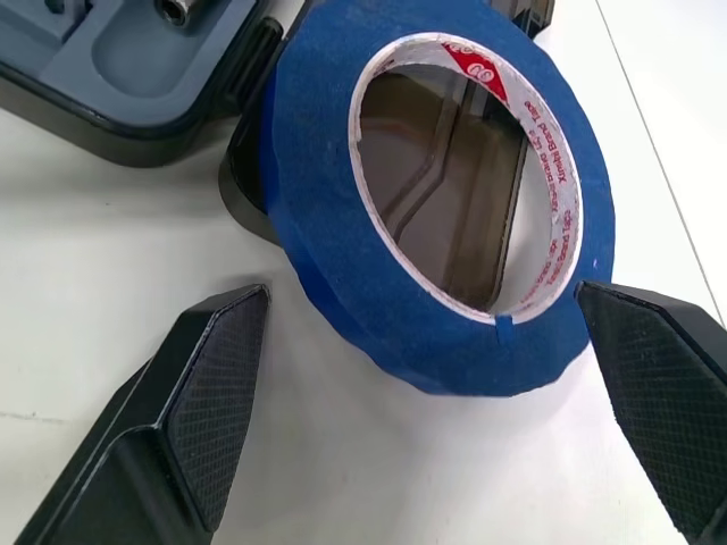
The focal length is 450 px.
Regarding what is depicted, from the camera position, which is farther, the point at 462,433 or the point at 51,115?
the point at 462,433

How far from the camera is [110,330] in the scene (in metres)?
0.090

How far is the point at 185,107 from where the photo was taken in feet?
0.315

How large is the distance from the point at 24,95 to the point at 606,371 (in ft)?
0.413

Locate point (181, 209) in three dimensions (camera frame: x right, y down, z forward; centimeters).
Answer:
(-4.0, -1.4, 10.2)

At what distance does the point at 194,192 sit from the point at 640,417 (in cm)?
10.2

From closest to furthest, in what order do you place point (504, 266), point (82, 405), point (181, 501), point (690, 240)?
point (181, 501)
point (82, 405)
point (504, 266)
point (690, 240)

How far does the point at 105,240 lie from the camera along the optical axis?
93 millimetres

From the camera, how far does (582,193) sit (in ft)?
0.470

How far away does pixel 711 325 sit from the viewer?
69mm

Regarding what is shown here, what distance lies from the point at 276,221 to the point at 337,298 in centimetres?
2.1

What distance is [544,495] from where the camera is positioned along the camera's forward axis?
135mm

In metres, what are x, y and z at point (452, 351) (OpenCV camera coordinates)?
(0.022, 0.018, 0.102)

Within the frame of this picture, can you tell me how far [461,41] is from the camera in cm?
13.3

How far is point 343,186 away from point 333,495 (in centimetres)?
7.0

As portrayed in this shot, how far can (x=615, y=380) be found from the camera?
0.087 metres

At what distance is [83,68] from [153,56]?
14mm

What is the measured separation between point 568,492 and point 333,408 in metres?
0.086

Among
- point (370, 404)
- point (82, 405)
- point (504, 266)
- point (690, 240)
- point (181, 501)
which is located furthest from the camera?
point (690, 240)

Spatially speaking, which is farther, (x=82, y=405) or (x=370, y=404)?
(x=370, y=404)

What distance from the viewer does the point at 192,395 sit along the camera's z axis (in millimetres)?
63

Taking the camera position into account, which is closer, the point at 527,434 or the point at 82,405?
the point at 82,405

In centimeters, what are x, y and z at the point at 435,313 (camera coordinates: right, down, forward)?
(1.8, 1.0, 10.1)
